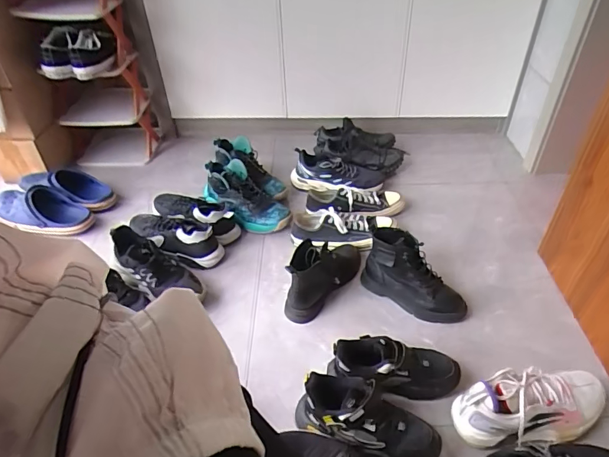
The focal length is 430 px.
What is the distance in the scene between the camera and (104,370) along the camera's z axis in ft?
0.86

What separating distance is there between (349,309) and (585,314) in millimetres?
559

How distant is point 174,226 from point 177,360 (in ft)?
3.13

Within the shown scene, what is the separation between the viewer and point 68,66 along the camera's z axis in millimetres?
1337

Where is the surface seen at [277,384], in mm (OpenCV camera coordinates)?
(-54, 325, 903)

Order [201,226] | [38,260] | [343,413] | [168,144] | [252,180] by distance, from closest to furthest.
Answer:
[38,260]
[343,413]
[201,226]
[252,180]
[168,144]

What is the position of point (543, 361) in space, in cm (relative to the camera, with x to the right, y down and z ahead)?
(50.9, 28.2, 87.1)

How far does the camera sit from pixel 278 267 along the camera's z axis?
1142 mm

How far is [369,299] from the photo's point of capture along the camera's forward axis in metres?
1.05

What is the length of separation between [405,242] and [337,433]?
1.417 feet

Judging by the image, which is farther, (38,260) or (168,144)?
(168,144)

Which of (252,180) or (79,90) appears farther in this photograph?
(79,90)

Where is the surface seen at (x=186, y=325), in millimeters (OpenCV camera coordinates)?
(-75, 62, 283)

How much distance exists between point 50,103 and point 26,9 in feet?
0.88

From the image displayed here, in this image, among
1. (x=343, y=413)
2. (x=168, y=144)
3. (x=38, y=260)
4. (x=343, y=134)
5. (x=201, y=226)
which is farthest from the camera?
(x=168, y=144)

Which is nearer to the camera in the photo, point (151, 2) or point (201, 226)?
point (201, 226)

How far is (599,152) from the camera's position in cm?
85.8

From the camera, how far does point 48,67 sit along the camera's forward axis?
1.33 metres

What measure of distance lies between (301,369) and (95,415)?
2.354 feet

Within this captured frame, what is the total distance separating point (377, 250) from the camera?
3.255ft

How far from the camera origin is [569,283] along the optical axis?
101.8 centimetres

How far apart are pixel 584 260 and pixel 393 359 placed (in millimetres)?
543

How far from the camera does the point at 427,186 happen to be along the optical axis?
1394mm
